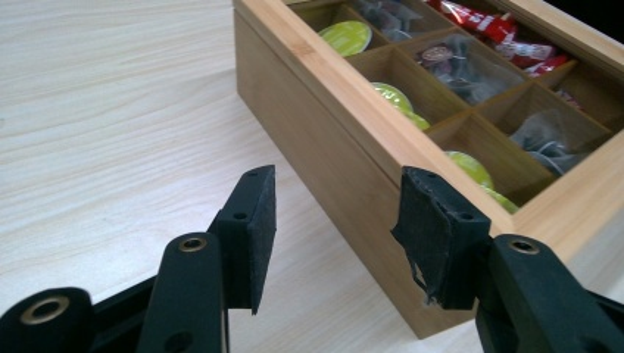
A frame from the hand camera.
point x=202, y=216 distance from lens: 8 inches
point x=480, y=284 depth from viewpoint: 3 inches
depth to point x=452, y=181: 5 inches
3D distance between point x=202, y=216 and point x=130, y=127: 4 inches
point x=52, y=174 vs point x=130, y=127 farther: point x=130, y=127
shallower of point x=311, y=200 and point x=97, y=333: point x=97, y=333
